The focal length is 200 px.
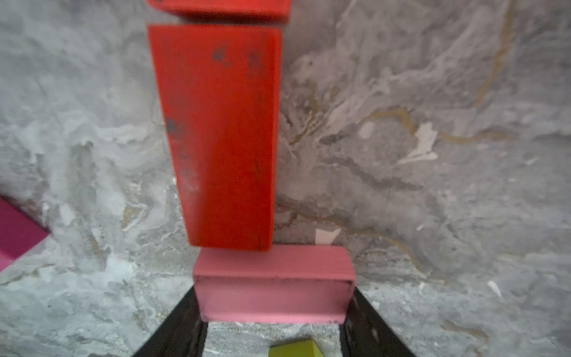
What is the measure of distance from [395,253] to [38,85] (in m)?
0.14

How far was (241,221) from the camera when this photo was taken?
0.205 ft

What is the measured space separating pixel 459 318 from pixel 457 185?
7.9cm

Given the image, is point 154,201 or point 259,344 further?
point 259,344

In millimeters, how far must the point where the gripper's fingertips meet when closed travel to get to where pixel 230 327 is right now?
47

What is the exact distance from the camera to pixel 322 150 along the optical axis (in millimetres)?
67

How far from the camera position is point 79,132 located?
0.07 metres

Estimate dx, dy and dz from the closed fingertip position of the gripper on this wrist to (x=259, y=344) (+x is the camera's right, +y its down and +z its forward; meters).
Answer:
(-0.010, 0.047, 0.029)

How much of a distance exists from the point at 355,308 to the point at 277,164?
5.8 centimetres

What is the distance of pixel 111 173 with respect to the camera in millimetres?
75

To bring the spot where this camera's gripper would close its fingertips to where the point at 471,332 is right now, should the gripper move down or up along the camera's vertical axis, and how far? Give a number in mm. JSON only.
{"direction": "down", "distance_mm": 28}

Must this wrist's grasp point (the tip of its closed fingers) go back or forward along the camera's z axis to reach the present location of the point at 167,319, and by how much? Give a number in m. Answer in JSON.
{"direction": "back", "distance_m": 0.026}

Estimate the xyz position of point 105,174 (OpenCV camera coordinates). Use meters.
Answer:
(-0.064, -0.001, 0.076)

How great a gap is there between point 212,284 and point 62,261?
9.2 cm

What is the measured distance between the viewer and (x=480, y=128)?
0.06 metres

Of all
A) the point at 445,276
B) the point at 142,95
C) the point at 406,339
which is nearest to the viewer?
the point at 142,95

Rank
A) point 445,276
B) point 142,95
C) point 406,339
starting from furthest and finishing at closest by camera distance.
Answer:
point 406,339
point 445,276
point 142,95

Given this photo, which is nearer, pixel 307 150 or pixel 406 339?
pixel 307 150

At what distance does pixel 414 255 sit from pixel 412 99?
0.06 meters

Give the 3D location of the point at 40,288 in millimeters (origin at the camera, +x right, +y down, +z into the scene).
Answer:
(-129, 58, 110)

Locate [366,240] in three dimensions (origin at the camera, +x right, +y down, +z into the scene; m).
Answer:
(0.038, 0.025, 0.083)

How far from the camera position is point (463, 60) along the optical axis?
5.4cm

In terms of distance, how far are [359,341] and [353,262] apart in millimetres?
26

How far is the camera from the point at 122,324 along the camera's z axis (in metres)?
0.12

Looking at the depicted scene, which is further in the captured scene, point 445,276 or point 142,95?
point 445,276

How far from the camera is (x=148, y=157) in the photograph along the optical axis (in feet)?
0.23

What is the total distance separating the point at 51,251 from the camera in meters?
0.10
